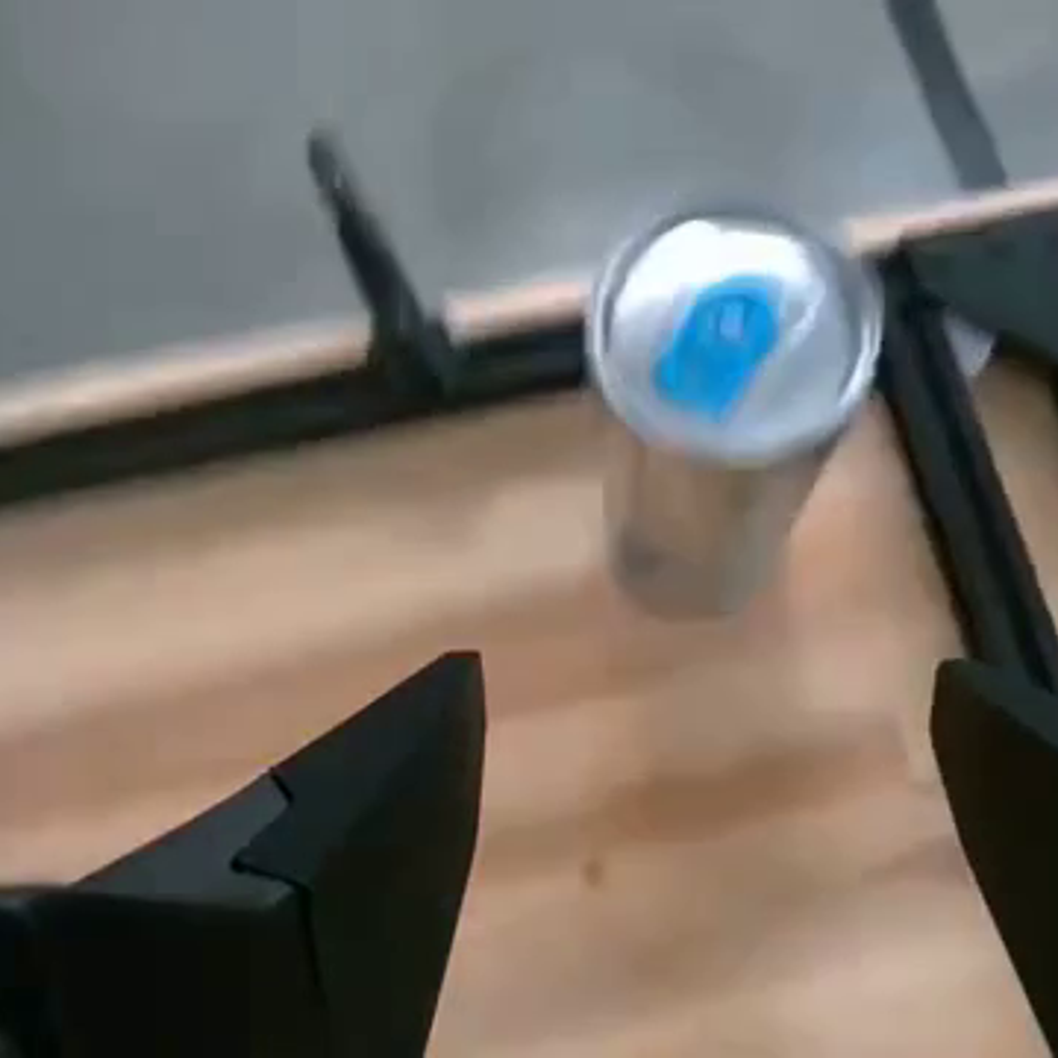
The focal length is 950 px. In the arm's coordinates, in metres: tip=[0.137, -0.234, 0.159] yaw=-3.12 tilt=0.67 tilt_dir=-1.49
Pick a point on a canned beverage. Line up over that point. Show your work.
Canned beverage: pixel (733, 312)
Spot straight below the gripper: (710, 776)
Error right in the image ≈ 0.004 m
Error up in the image ≈ 0.073 m
Image right, in the arm's axes = (cos(yaw), sin(yaw)) = (cos(-3.12), sin(-3.12)) = (-1.000, -0.022)
Image up, in the arm's axes = (-sin(yaw), cos(yaw)) = (0.022, -1.000)
Move = error right × image right + error up × image up = 0.004 × (-1.000, -0.022) + 0.073 × (0.022, -1.000) = (-0.002, -0.073) m
Goal = tip + move = (0.137, -0.234) + (-0.002, -0.073) = (0.135, -0.307) m
Distance to move = √((-0.002)² + (-0.073)²) = 0.073 m
Lined up before the move (within 0.02 m)? 0.073 ≥ 0.02, so no
